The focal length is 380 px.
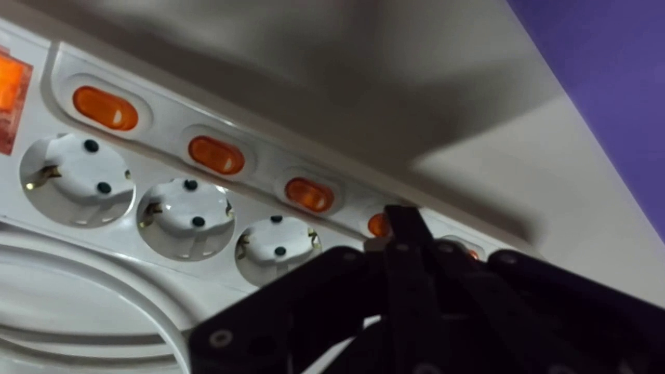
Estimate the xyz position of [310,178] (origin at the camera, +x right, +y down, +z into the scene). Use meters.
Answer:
(-0.010, -0.004, 0.164)

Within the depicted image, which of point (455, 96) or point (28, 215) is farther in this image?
point (455, 96)

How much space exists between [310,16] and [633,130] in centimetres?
19.6

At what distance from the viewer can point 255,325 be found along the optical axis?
89 millimetres

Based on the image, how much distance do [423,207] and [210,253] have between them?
0.100 meters

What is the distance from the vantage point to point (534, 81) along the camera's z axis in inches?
7.89

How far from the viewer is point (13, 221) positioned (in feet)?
0.491

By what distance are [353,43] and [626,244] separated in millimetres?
229

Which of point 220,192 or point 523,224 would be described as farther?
point 523,224

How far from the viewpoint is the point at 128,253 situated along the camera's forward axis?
0.162 meters

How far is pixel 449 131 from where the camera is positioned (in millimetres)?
204

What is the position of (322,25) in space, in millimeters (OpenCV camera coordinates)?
(-6, -75, 174)

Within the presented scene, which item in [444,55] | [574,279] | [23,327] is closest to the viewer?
[574,279]

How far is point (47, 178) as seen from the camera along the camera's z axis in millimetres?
156

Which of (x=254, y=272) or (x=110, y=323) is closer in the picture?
(x=254, y=272)

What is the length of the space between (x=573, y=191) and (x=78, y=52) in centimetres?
26.0

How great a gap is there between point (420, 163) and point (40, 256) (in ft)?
0.647

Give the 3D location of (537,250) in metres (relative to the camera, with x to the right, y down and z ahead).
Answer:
(0.131, 0.040, 0.246)

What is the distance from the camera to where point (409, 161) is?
0.680 feet

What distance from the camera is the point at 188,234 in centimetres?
17.8

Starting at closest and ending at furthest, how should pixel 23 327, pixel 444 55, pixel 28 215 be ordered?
pixel 28 215
pixel 444 55
pixel 23 327

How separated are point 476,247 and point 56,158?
0.193 m

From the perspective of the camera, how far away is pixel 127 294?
7.77 inches
